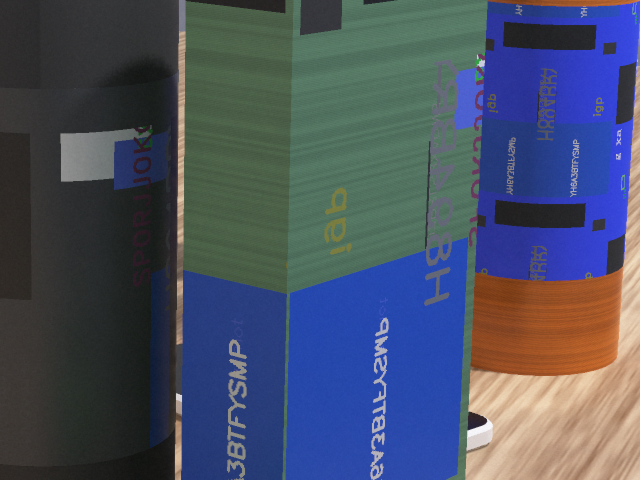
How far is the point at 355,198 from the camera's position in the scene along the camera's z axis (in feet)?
1.78

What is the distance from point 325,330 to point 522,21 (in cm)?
25.2

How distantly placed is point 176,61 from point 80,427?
11.0cm

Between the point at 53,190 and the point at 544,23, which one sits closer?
the point at 53,190

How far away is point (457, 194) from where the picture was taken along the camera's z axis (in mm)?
583

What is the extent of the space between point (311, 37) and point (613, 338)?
32.9 cm

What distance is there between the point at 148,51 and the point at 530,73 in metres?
0.25

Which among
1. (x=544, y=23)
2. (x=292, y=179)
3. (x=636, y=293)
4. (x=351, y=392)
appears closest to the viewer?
(x=292, y=179)

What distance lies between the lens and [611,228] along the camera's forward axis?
0.78 meters

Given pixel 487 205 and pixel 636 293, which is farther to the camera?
pixel 636 293

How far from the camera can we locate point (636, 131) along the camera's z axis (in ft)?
4.35

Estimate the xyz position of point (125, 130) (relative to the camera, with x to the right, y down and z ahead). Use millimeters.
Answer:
(-55, -31, 545)

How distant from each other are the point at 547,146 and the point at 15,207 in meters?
0.28

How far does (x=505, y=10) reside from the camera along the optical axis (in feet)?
2.48

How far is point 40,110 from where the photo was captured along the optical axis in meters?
0.53

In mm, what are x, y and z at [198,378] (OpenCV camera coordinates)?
(-34, 39, 549)

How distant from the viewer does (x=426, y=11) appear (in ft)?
1.82

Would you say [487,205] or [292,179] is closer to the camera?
[292,179]

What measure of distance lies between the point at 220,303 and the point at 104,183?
1.86 inches

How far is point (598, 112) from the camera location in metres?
0.77

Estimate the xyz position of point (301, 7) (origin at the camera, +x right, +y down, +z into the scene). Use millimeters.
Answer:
(-5, -61, 507)

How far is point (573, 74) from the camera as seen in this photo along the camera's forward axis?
757mm

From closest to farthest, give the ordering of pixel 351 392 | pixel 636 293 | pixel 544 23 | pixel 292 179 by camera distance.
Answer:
pixel 292 179 → pixel 351 392 → pixel 544 23 → pixel 636 293
